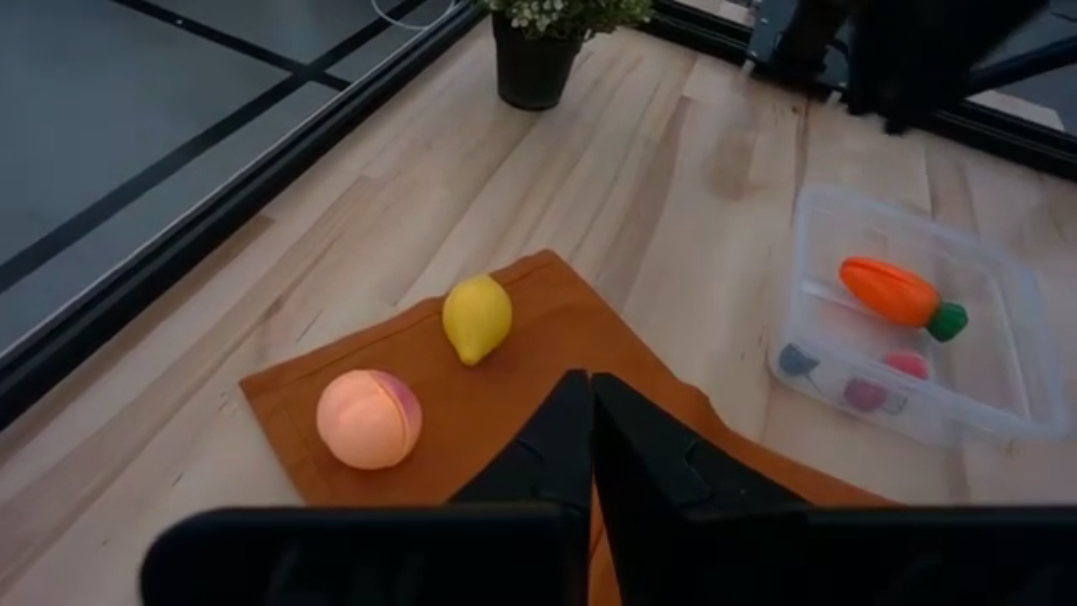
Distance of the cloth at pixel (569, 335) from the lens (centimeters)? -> Somewhere near 37.3 cm.
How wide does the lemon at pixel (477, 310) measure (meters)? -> 0.045 m or so.
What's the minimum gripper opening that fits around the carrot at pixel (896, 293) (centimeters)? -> It's about 3.8 cm across.
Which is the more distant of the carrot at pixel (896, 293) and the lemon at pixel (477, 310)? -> The carrot sits farther back.
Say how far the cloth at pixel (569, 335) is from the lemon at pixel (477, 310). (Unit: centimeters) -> Around 7.4 cm.
